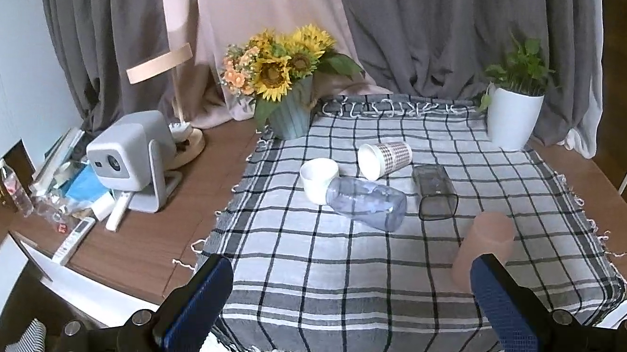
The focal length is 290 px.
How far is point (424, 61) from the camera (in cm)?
71.1
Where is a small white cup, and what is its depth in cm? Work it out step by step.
Pixel: (319, 177)
Opposite edges: (307, 197), (326, 158)
Apparent size = √((326 − 307)² + (197 − 158)²) = 43 px
True size ≈ 7.9 cm
Depth = focal length × true size ÷ apparent size = 290 × 7.9 ÷ 43 = 53.3 cm
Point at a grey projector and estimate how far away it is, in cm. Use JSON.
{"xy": [133, 158], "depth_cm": 43.1}
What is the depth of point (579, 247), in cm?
38.3
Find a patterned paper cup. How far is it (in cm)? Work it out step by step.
Pixel: (384, 158)
Opposite edges: (358, 163), (411, 159)
Apparent size = √((411 − 358)² + (163 − 159)²) = 53 px
True size ≈ 10.8 cm
Depth = focal length × true size ÷ apparent size = 290 × 10.8 ÷ 53 = 59.1 cm
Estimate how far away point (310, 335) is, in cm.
34.0
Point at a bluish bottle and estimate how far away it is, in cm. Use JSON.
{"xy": [366, 202], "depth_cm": 43.9}
